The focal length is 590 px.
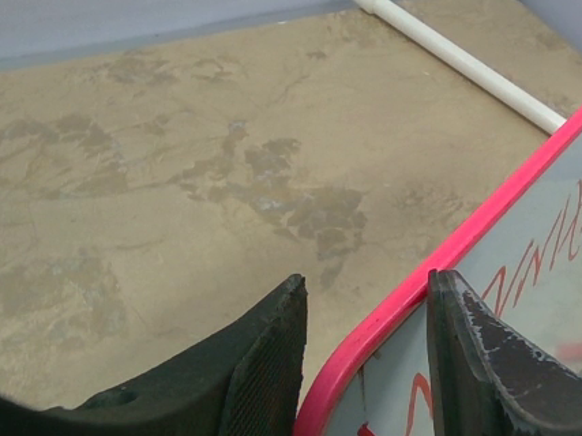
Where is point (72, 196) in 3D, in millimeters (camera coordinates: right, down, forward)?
(-170, -18, 509)

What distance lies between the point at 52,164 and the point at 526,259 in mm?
429

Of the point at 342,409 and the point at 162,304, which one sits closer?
the point at 342,409

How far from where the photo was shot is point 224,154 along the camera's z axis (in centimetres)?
56.2

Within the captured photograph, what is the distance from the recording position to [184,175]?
539 millimetres

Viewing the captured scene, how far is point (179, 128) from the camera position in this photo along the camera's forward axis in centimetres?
57.4

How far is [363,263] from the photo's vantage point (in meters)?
0.505

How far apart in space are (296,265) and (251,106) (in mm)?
194

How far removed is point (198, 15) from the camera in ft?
2.284

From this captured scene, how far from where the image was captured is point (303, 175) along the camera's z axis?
560 mm

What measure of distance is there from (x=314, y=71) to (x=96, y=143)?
0.807 ft

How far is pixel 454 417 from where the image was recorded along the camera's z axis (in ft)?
0.329

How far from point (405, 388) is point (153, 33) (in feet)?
1.959

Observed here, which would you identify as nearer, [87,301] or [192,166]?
[87,301]

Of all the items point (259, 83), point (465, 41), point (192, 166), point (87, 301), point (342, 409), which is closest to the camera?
point (342, 409)

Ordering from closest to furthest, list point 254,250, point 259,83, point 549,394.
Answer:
point 549,394, point 254,250, point 259,83

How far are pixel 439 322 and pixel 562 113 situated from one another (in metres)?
0.670

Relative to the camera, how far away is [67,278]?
1.518 feet

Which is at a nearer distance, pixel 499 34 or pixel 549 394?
pixel 549 394

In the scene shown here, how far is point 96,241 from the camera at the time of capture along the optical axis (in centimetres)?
48.5

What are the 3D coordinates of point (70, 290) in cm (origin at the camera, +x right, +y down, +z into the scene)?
(-15.3, 5.1, 45.7)

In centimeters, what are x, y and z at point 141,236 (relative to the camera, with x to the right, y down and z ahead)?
(-11.4, 1.3, 49.3)

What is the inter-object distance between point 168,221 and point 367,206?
0.572 ft
